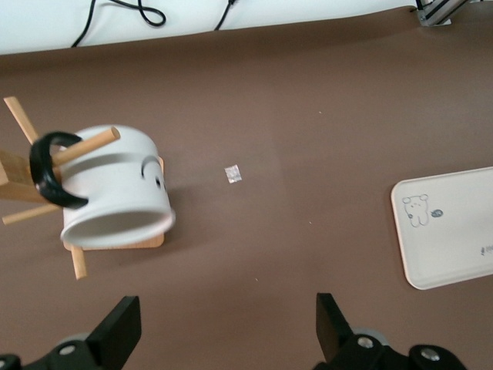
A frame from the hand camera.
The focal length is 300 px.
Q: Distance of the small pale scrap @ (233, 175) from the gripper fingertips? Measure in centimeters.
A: My estimate: 40.1 cm.
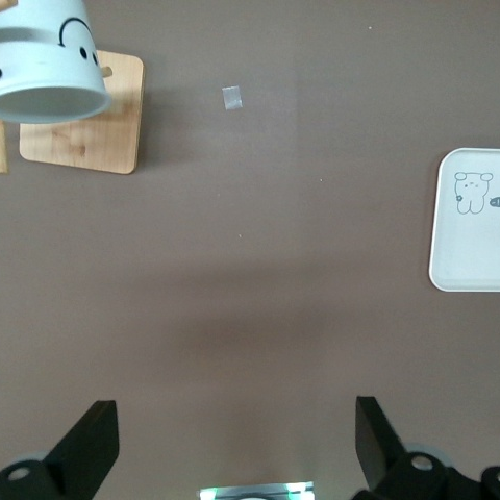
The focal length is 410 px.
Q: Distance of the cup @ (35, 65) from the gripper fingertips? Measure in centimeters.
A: My estimate: 27.3 cm.
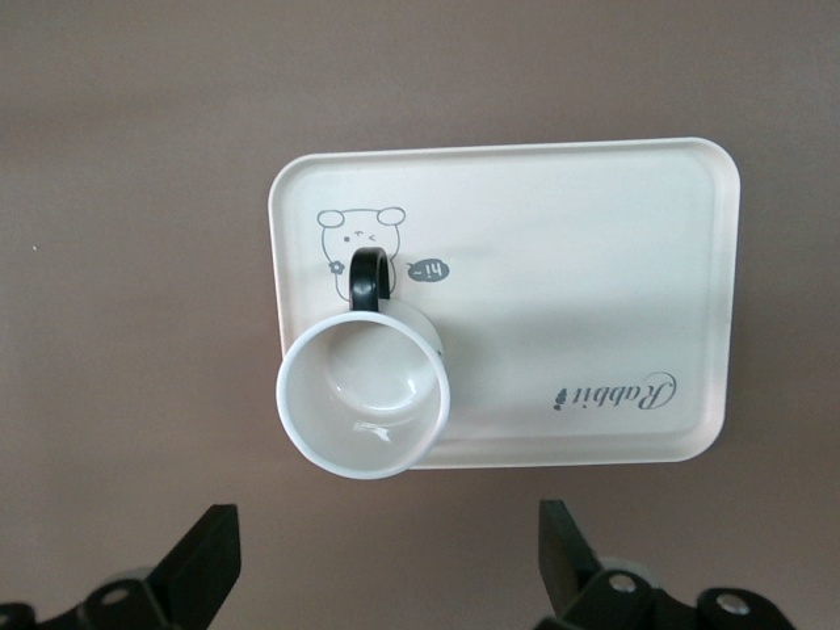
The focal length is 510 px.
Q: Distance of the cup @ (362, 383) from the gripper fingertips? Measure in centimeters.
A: My estimate: 20.2 cm.
